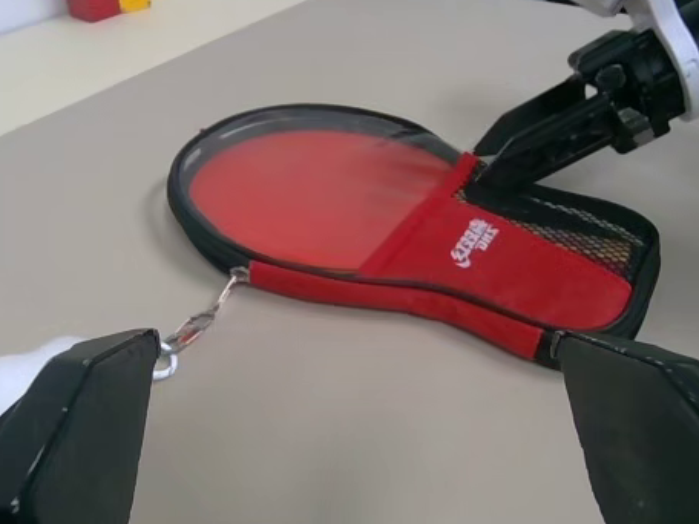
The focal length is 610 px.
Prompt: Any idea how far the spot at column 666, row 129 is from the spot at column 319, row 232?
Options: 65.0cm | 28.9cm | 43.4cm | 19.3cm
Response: 19.3cm

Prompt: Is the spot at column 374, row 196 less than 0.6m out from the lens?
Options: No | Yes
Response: Yes

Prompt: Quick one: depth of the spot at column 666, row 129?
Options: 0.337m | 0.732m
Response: 0.337m

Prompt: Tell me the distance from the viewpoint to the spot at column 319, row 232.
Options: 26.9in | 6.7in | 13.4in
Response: 13.4in

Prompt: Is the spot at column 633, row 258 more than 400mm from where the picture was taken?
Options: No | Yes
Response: No

